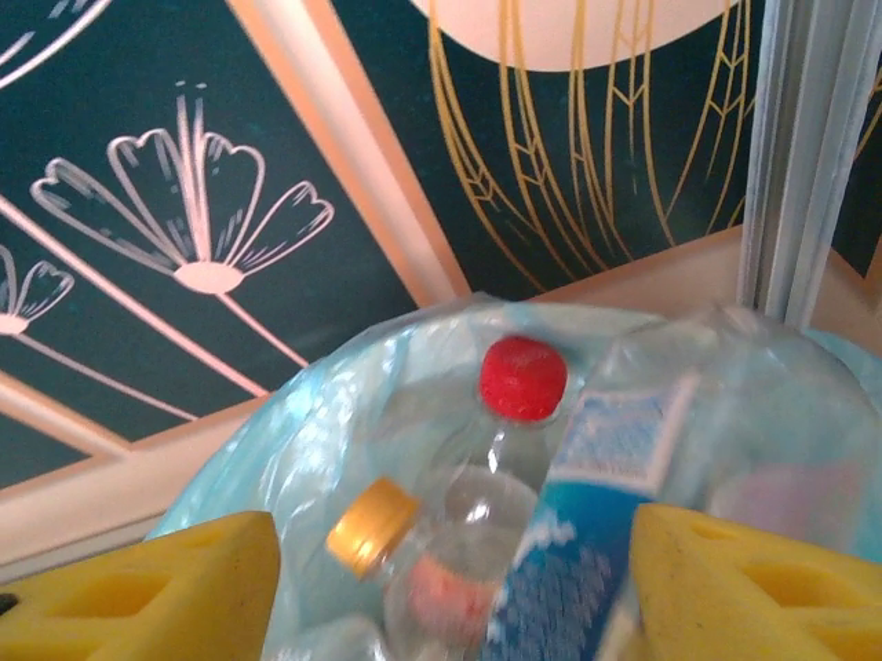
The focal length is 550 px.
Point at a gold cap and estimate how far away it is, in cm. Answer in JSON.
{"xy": [370, 525], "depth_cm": 17.0}
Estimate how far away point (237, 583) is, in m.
0.077
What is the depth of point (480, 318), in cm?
19.7
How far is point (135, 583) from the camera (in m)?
0.071
